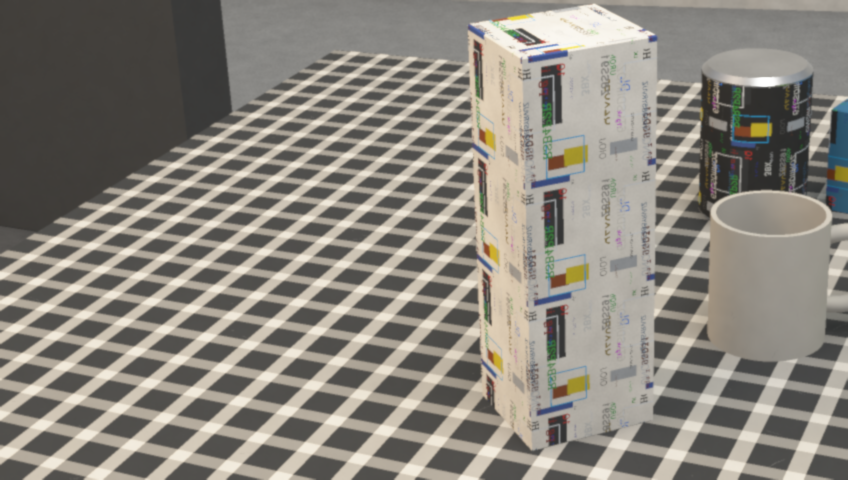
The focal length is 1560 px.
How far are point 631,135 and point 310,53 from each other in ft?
10.854

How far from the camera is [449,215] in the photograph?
1.118 metres

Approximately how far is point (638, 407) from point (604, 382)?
0.095 feet

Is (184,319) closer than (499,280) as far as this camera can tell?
No

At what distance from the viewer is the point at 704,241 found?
3.462 feet

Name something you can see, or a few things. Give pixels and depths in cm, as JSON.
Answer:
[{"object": "box", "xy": [565, 220], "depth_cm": 77.6}]

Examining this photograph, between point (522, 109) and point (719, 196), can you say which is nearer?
point (522, 109)

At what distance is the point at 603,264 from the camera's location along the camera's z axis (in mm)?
794

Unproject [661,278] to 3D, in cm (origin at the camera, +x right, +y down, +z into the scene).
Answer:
(15.4, 2.5, 100.6)

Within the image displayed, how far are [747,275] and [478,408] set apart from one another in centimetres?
17.0

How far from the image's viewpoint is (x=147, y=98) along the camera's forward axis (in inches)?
109.56

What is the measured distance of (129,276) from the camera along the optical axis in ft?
3.445

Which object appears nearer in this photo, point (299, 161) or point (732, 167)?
point (732, 167)

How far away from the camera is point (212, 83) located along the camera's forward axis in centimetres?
283.2

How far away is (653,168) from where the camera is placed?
30.87 inches

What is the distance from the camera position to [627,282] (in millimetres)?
804

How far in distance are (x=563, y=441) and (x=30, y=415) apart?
303mm

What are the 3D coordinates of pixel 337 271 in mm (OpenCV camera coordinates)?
(-58, 21, 1041)
